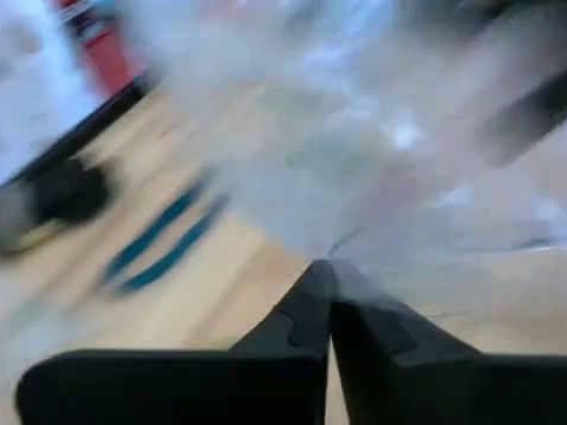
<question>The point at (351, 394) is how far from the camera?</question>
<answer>about 8.4 centimetres</answer>
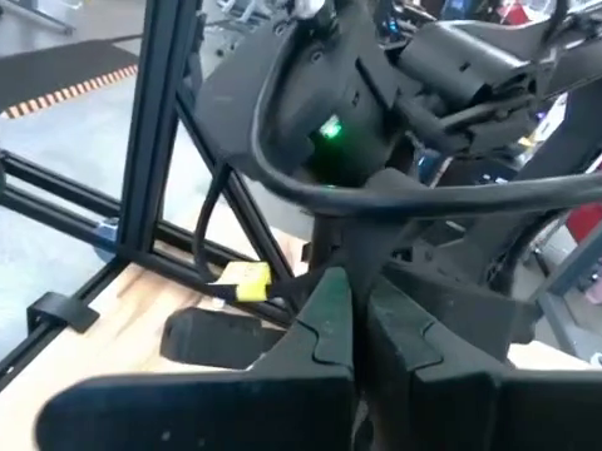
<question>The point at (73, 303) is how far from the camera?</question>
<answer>about 41.5 centimetres</answer>
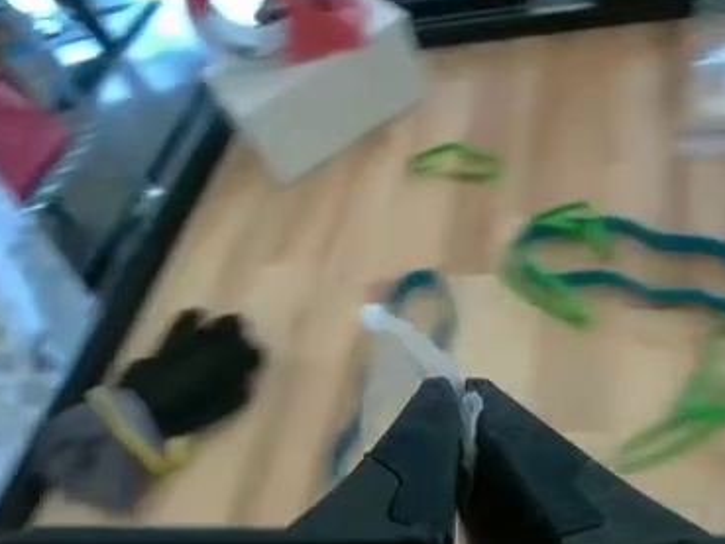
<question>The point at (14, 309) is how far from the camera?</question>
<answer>about 133.5 centimetres</answer>
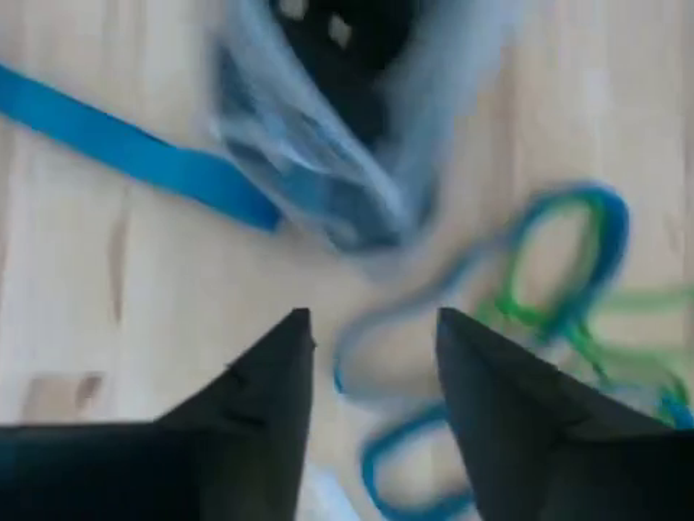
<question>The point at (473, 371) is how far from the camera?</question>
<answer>about 8.6 centimetres</answer>
